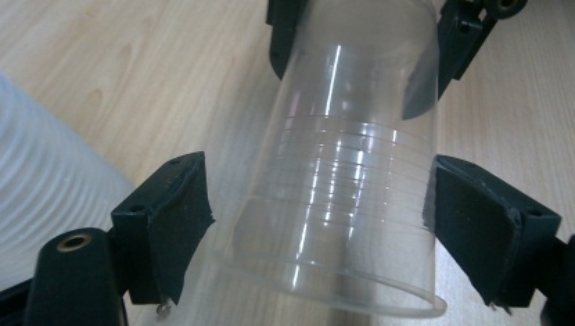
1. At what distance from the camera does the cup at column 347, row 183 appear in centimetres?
Estimated at 8.6 centimetres.
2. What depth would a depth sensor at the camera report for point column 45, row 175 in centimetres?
That's 11.1 centimetres.
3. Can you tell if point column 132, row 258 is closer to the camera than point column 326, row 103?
Yes
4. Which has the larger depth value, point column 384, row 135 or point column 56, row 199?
My answer is point column 56, row 199.
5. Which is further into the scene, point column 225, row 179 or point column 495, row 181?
Point column 225, row 179 sits farther back.
